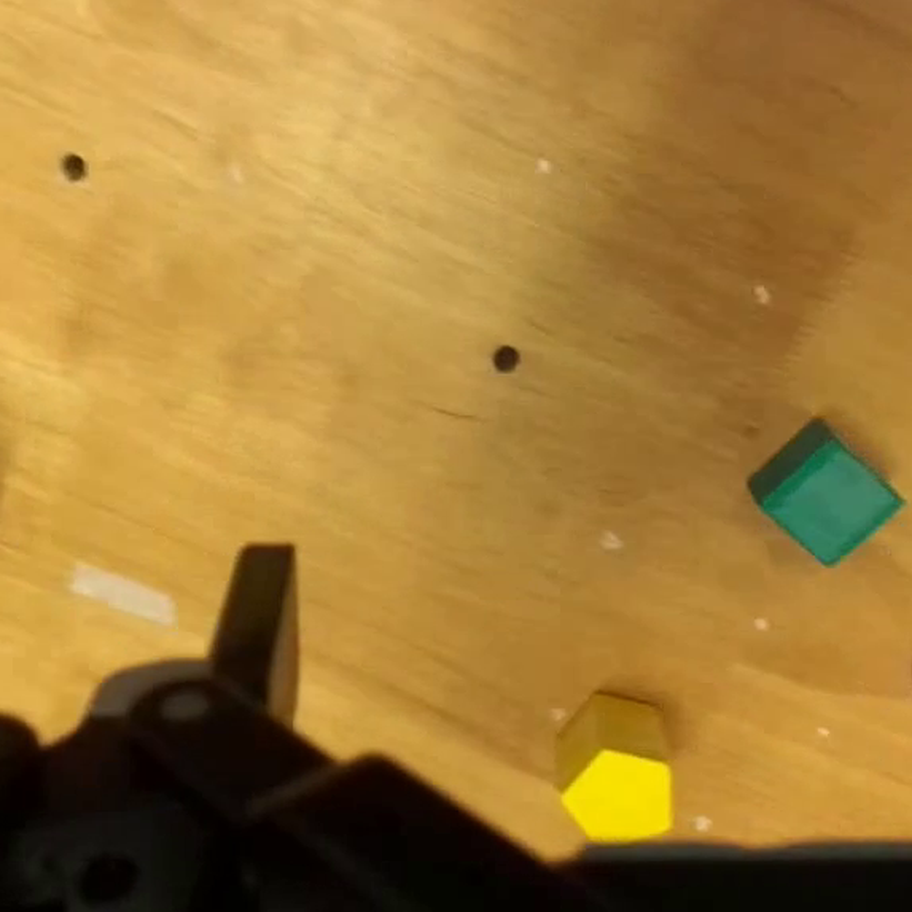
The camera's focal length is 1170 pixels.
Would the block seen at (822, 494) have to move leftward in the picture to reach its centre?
yes
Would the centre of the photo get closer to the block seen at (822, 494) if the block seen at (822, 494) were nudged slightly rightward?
no
